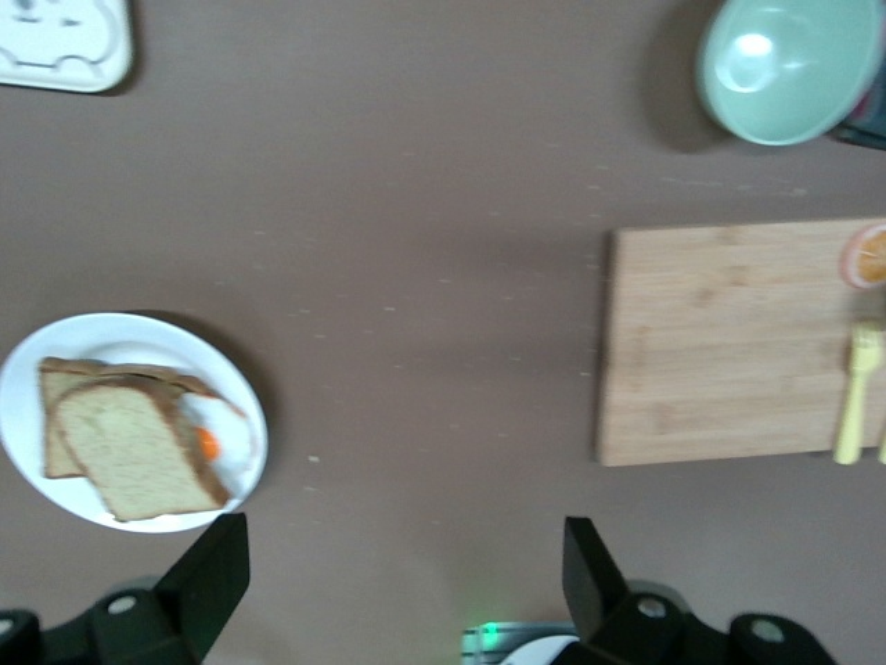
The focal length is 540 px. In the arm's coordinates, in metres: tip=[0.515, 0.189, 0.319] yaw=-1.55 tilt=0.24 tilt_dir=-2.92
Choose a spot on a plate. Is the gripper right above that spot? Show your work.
Plate: pixel (140, 337)
Spot straight below the gripper: (411, 276)
Gap right in the image ≈ -0.231 m
Gap up in the image ≈ -0.042 m
Image right, in the arm's axes = (cos(yaw), sin(yaw)) = (cos(-1.55), sin(-1.55)) = (0.021, -1.000)
Image up, in the arm's axes = (-sin(yaw), cos(yaw)) = (1.000, 0.021)
Move = gap right · image right + gap up · image up = -0.231 · (0.021, -1.000) + (-0.042) · (1.000, 0.021) = (-0.047, 0.230) m
Target = tip + move = (0.515, 0.189) + (-0.047, 0.230) = (0.468, 0.419) m
Length of the move = √((-0.047)² + 0.230²) = 0.235 m
Lined up (within 0.02 m)? 0.235 ≥ 0.02, so no
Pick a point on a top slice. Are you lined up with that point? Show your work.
Top slice: pixel (132, 449)
Spot straight below the gripper: (411, 276)
Gap right in the image ≈ -0.241 m
Gap up in the image ≈ -0.131 m
Image right, in the arm's axes = (cos(yaw), sin(yaw)) = (cos(-1.55), sin(-1.55)) = (0.021, -1.000)
Image up, in the arm's axes = (-sin(yaw), cos(yaw)) = (1.000, 0.021)
Move = gap right · image right + gap up · image up = -0.241 · (0.021, -1.000) + (-0.131) · (1.000, 0.021) = (-0.136, 0.238) m
Target = tip + move = (0.515, 0.189) + (-0.136, 0.238) = (0.379, 0.427) m
Length of the move = √((-0.136)² + 0.238²) = 0.274 m
Lined up (within 0.02 m)? 0.274 ≥ 0.02, so no
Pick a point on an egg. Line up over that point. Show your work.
Egg: pixel (212, 441)
Spot straight below the gripper: (411, 276)
Gap right in the image ≈ -0.181 m
Gap up in the image ≈ -0.136 m
Image right, in the arm's axes = (cos(yaw), sin(yaw)) = (cos(-1.55), sin(-1.55)) = (0.021, -1.000)
Image up, in the arm's axes = (-sin(yaw), cos(yaw)) = (1.000, 0.021)
Move = gap right · image right + gap up · image up = -0.181 · (0.021, -1.000) + (-0.136) · (1.000, 0.021) = (-0.140, 0.178) m
Target = tip + move = (0.515, 0.189) + (-0.140, 0.178) = (0.375, 0.367) m
Length of the move = √((-0.140)² + 0.178²) = 0.226 m
Lined up already (within 0.02 m)? 0.226 ≥ 0.02, so no
